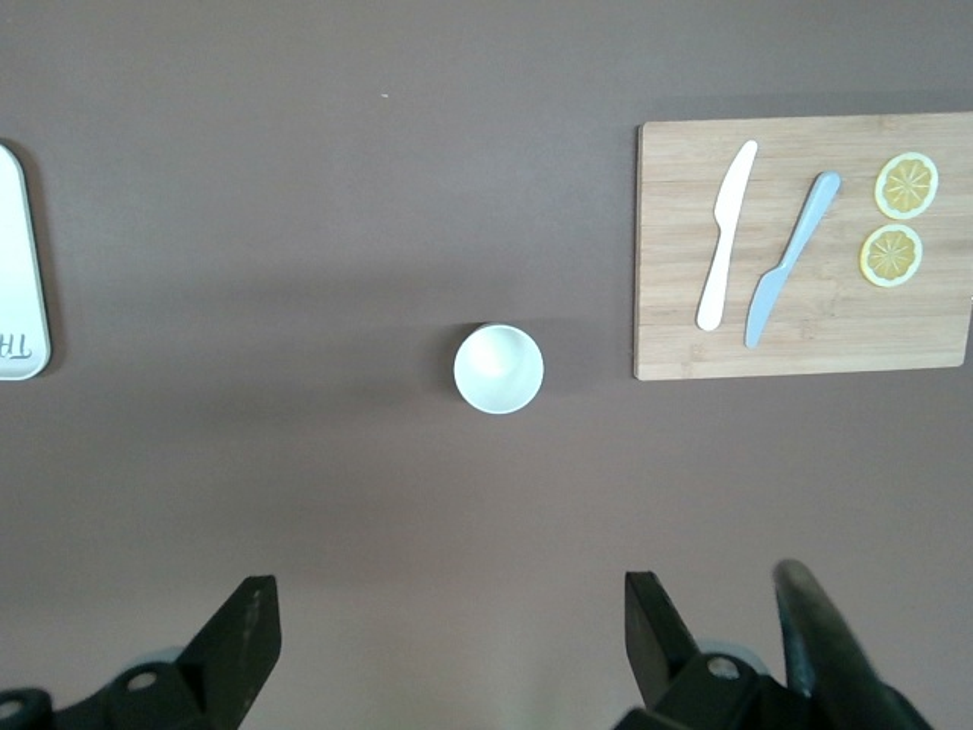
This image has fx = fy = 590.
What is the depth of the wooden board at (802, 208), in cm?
55.3
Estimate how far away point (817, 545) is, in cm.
63.9
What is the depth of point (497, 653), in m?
0.66
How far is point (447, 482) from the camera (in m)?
0.61
